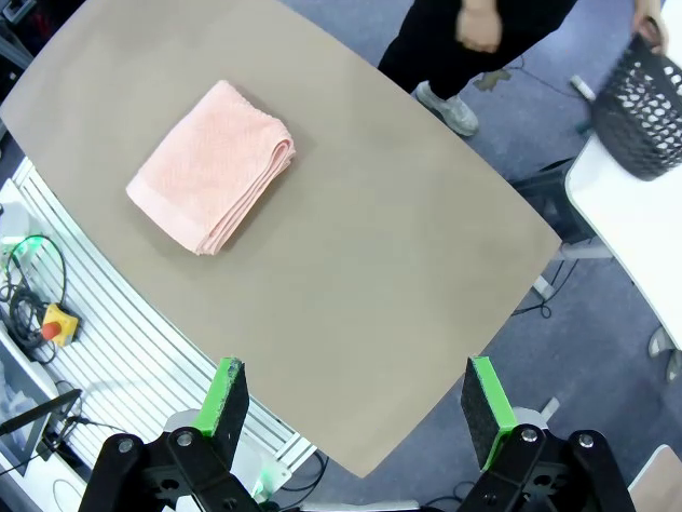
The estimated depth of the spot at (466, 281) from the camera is 26.3 inches.
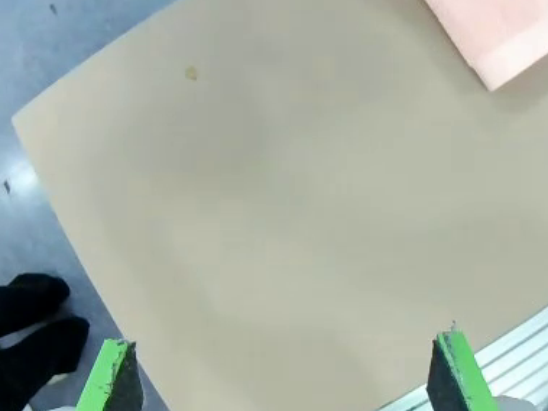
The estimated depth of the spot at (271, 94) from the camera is 25.7 inches.
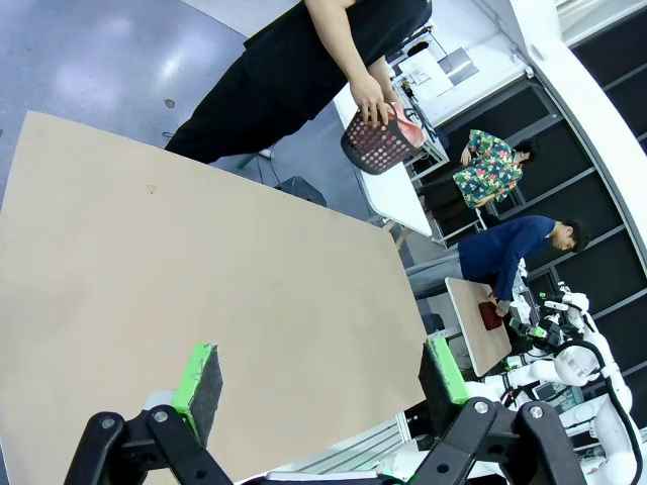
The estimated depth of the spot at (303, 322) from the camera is 29.5 inches.
